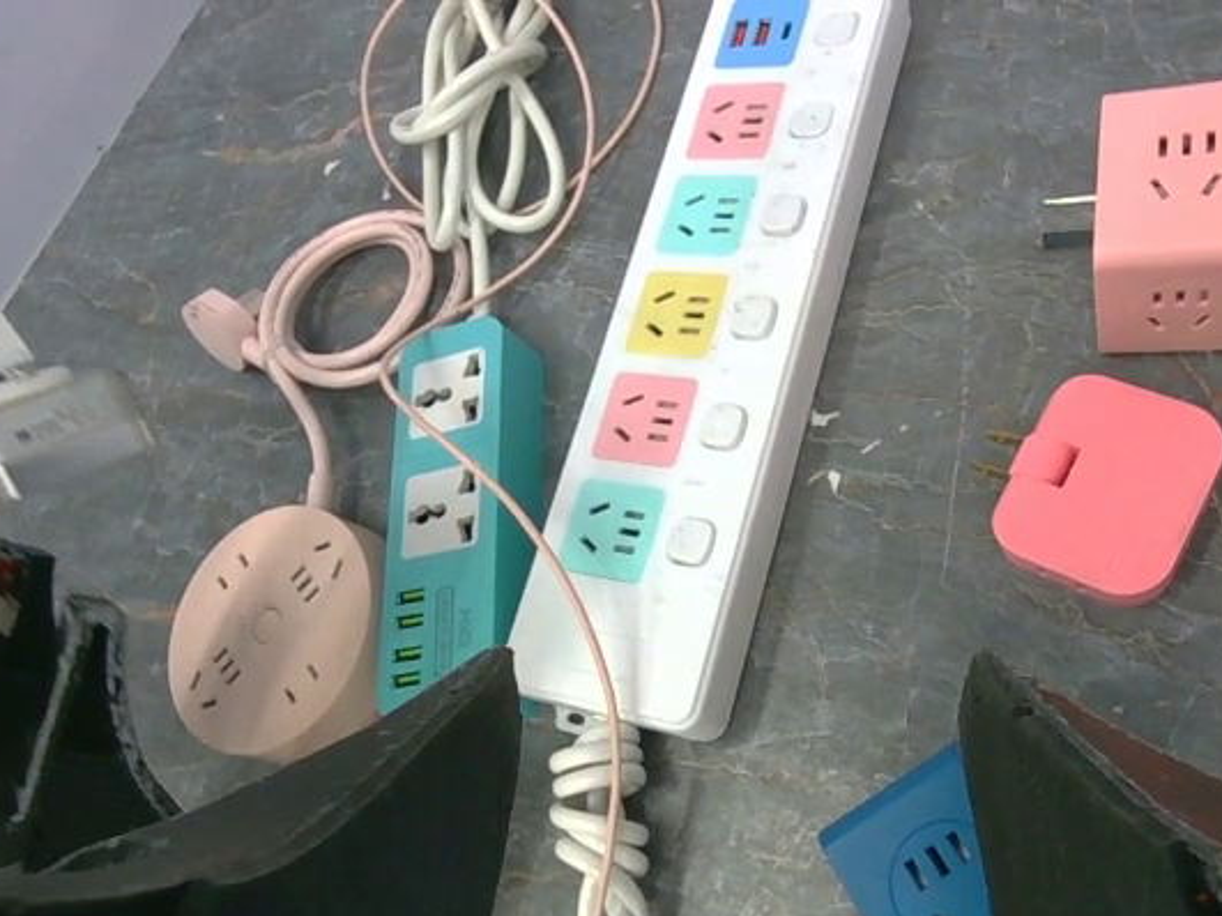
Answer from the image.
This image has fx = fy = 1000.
the pink adapter located at (x=1110, y=482) distance from lens:
302 millimeters
the white socket strip depth (from camera):
336 millimeters
the plug located at (x=900, y=845) z-depth:
249 millimeters
the pink adapter located at (x=1110, y=482) - width:
56 millimeters
